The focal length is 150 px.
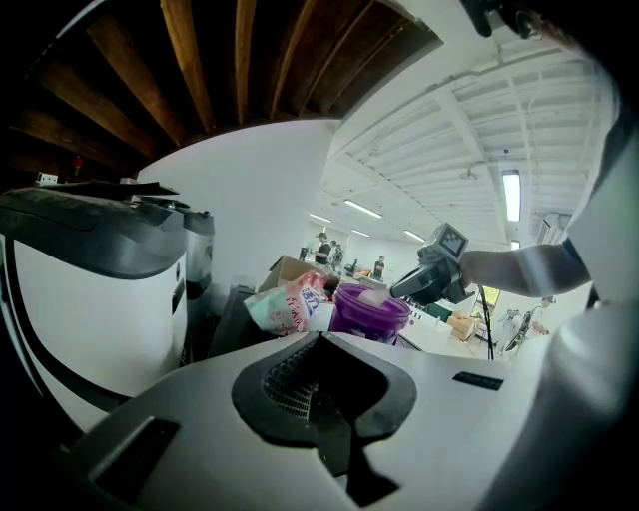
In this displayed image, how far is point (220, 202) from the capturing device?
1.122 m

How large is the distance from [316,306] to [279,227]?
3.695 ft

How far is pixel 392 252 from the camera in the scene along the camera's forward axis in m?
5.207

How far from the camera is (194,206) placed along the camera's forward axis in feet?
3.394

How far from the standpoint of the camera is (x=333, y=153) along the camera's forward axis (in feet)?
6.082

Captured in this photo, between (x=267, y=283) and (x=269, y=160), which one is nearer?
(x=267, y=283)

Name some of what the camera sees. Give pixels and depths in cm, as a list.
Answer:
- white scoop (375,296): 29.8 cm

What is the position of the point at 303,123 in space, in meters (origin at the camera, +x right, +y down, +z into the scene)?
(-0.147, -1.351, 1.214)

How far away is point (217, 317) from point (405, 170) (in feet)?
10.548

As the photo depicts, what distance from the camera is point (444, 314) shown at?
326.8cm

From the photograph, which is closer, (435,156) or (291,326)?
(291,326)

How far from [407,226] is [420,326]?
3315mm

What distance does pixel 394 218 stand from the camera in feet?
13.551

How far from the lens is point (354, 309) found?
0.255m

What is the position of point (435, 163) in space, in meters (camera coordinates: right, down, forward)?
(1.611, -1.295, 1.549)

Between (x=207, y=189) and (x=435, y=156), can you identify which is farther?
(x=435, y=156)

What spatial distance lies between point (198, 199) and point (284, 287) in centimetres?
127.9

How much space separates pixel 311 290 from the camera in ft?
1.440
